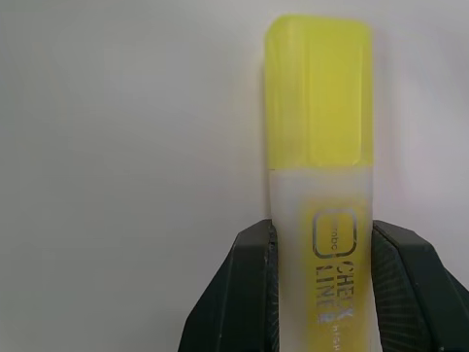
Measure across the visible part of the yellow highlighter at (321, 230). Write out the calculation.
Real size ≈ 2.2 cm
Opposite edges: (277, 231), (370, 230)
Size in the image = √((370 − 277)² + (231 − 230)²) = 93 px
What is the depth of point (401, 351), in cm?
7.1
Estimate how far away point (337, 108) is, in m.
0.084
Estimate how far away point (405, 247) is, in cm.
7.5
